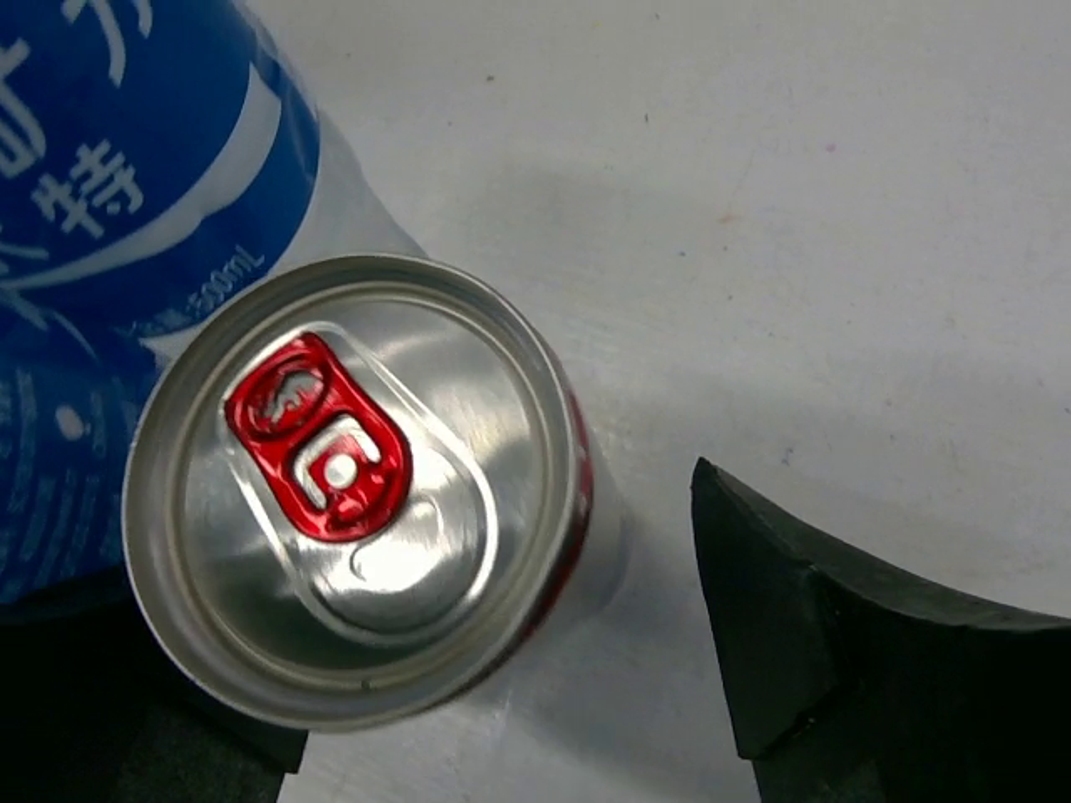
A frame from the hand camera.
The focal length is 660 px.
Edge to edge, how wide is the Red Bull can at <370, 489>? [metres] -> Something like 0.052m.
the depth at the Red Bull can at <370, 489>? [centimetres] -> I'd say 7.4cm.
